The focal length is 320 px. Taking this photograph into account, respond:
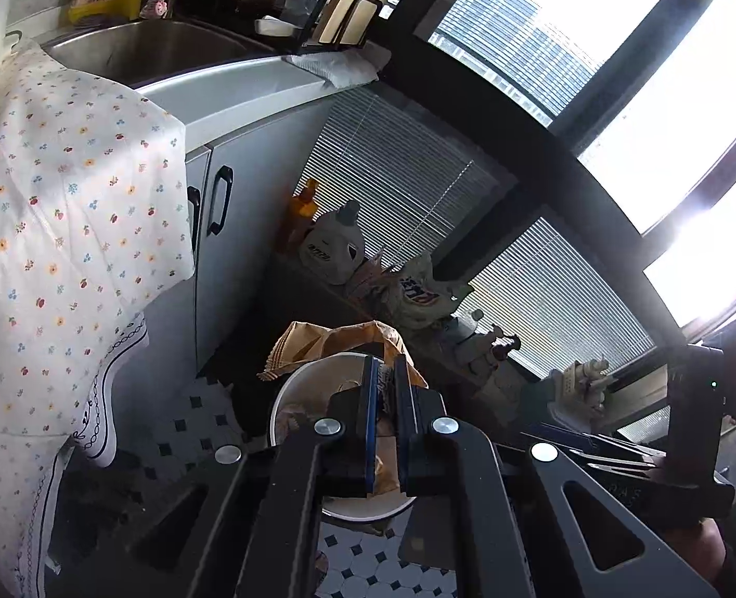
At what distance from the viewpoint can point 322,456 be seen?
0.233 ft

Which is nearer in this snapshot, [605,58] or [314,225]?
[605,58]

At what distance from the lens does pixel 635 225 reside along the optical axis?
1.911ft

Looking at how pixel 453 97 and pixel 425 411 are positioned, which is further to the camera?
pixel 453 97

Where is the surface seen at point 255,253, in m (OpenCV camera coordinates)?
(-0.268, -0.106, 0.726)

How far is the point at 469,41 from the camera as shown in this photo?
48.2 centimetres

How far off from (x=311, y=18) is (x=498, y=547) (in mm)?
564

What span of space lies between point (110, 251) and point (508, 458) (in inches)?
11.21

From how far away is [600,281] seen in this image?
0.718 meters

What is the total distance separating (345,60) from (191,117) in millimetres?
413

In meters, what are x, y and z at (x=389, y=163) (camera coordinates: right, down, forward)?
(0.051, -0.330, 0.733)

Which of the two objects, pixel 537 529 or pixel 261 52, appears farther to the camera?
pixel 261 52

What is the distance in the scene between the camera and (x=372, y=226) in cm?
87.0

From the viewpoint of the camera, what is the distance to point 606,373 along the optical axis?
2.916 feet

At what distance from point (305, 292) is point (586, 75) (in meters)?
0.944

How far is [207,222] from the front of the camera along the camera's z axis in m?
0.408

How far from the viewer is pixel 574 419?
0.857 metres
